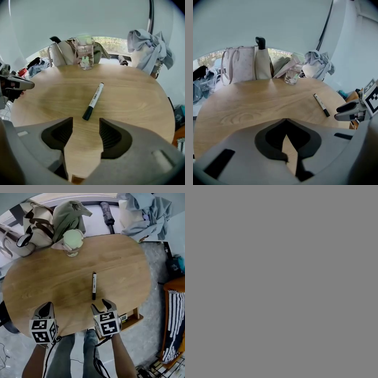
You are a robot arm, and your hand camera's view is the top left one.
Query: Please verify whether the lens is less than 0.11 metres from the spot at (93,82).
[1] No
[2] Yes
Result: 1
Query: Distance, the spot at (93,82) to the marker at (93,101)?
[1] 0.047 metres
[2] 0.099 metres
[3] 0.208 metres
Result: 2
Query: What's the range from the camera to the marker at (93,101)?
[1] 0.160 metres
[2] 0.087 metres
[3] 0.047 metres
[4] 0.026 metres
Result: 1
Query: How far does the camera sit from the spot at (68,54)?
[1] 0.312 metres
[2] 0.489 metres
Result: 1
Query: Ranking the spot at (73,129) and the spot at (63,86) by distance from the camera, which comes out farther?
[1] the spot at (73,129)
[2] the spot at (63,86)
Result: 2
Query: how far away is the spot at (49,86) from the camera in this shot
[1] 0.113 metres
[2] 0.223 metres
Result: 2
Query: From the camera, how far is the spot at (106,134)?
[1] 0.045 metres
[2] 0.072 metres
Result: 2
